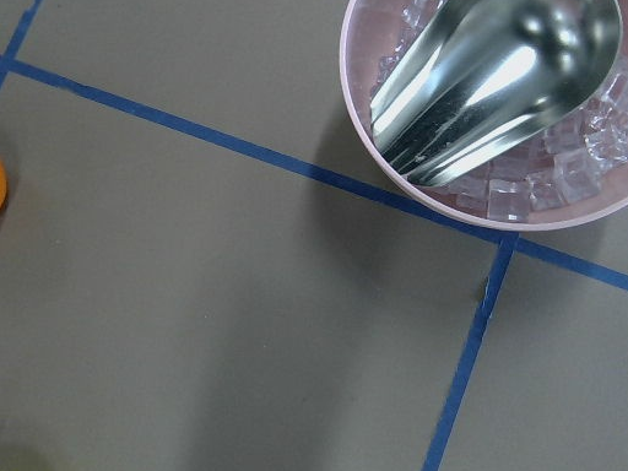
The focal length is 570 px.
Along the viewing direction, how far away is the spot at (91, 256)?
I'd say 41.3 centimeters.
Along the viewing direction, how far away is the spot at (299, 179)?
I'd say 41.0 centimeters.
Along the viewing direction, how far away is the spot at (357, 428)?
I'd say 38.1 centimeters.
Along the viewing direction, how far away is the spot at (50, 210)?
I'd say 42.0 centimeters.
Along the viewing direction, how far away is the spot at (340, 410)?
I'd say 38.4 centimeters.
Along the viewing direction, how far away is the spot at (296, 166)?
I'd say 41.2 centimeters.
